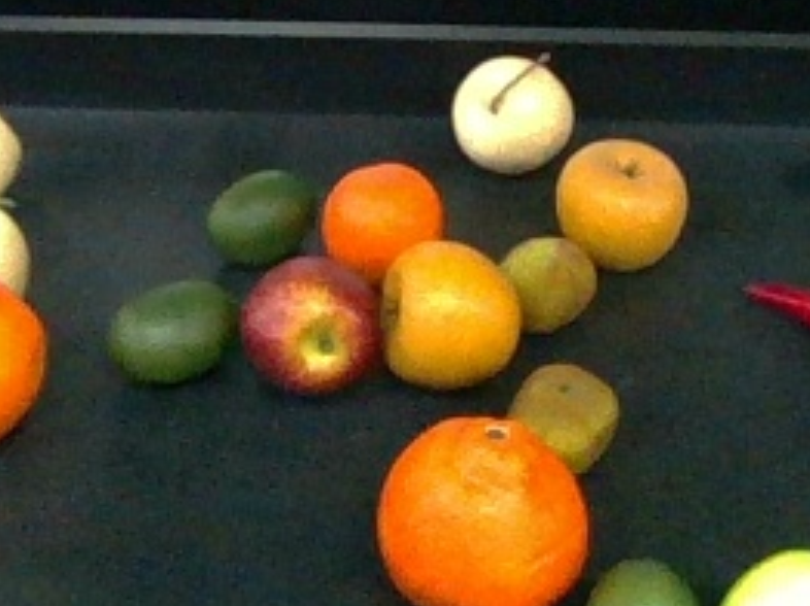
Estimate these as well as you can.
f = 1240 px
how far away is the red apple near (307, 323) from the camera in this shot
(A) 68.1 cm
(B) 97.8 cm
A
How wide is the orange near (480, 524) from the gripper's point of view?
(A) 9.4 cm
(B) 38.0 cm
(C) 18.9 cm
A
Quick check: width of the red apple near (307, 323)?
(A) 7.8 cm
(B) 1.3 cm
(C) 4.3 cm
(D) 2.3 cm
A
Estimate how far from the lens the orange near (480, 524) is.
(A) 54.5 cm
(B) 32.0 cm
A
